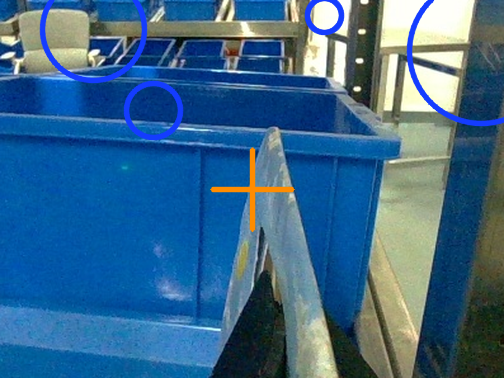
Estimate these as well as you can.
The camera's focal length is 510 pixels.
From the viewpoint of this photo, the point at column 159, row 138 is 35.4 cm away.
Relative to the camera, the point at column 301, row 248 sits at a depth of 9.1 cm.
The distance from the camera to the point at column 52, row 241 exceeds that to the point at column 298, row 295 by 31.1 cm.
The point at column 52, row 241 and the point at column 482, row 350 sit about 30.4 cm from each other.
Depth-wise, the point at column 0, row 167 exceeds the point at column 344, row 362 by 30.2 cm.
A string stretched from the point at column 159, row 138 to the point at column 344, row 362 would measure 29.7 cm.
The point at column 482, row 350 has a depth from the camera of 24.5 cm.
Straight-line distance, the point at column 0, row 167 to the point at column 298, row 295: 35.4 cm.
